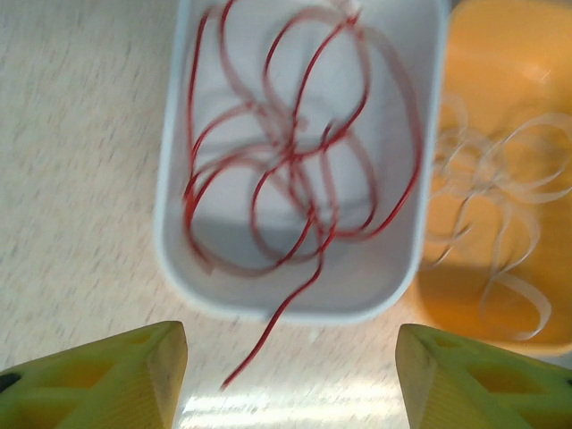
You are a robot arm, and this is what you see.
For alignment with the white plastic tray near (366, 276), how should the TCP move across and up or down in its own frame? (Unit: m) right by 0.054m and down by 0.080m
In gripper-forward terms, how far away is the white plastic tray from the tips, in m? 0.135m
